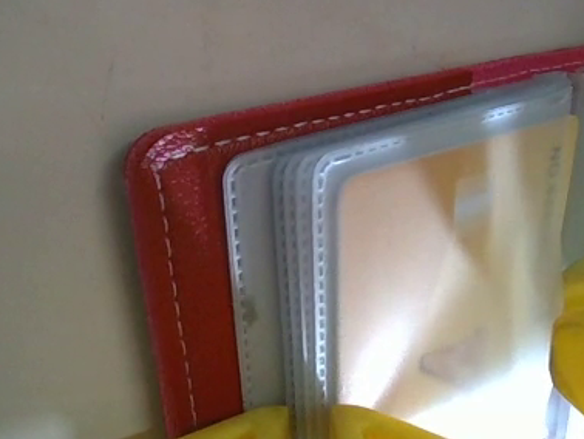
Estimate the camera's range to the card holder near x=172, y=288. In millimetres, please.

The depth is 75 mm.

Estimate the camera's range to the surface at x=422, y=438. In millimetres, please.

The depth is 78 mm.

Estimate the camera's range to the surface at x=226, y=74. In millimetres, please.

The depth is 76 mm.

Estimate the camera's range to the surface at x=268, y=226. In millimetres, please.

The depth is 77 mm.

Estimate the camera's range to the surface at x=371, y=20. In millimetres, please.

The depth is 86 mm.

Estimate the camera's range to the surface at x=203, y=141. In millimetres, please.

The depth is 72 mm.

